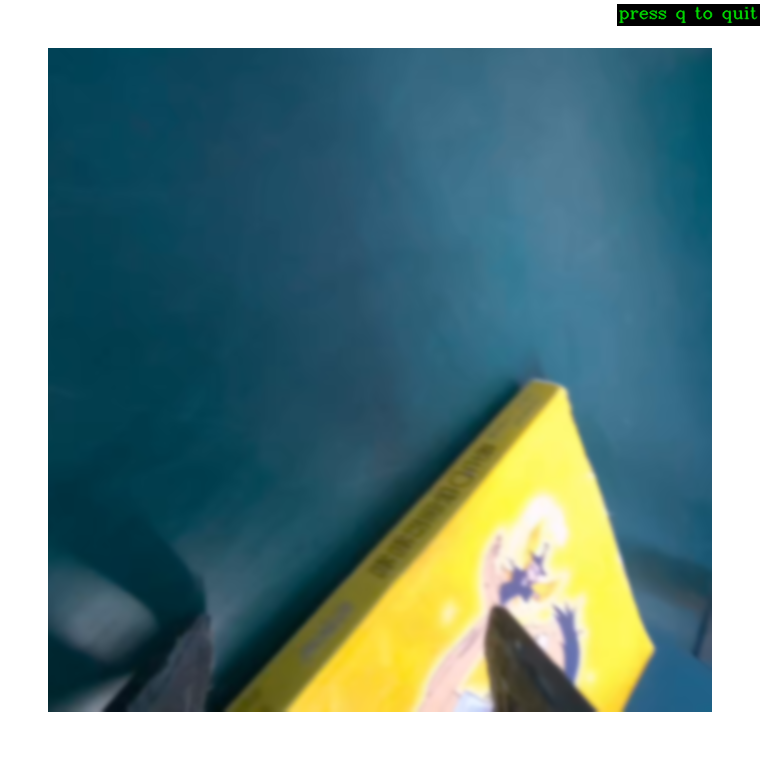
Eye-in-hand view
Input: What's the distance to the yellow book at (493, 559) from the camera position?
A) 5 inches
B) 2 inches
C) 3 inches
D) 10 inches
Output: A
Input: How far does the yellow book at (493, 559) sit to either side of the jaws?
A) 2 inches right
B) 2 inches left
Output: A
